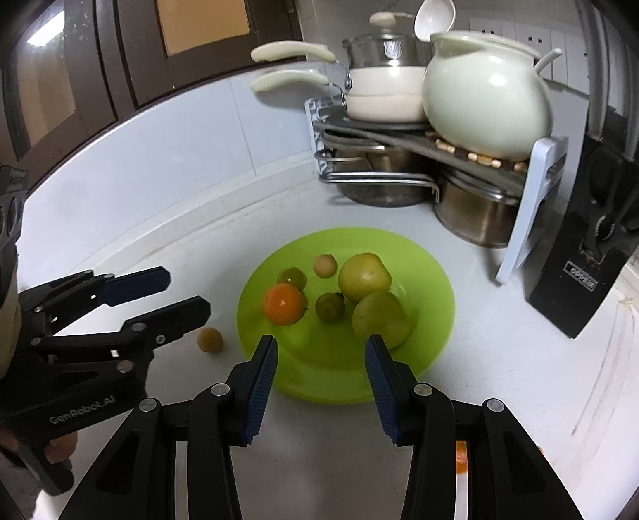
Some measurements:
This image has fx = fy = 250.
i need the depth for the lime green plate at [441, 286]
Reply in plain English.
It's 0.24 m away.
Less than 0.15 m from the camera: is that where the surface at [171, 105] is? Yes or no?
no
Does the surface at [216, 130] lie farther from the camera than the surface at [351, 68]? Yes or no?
yes
